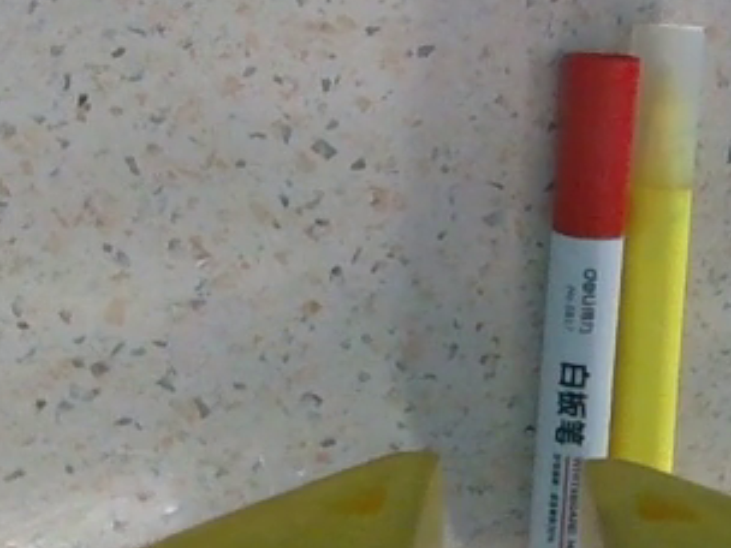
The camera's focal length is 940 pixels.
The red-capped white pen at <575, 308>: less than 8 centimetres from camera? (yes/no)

No.

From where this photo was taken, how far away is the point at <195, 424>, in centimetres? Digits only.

19.5

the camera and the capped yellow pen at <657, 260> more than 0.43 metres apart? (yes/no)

No.

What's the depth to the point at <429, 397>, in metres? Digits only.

0.208

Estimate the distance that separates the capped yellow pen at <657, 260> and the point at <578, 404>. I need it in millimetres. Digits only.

35

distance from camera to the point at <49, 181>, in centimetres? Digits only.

17.5

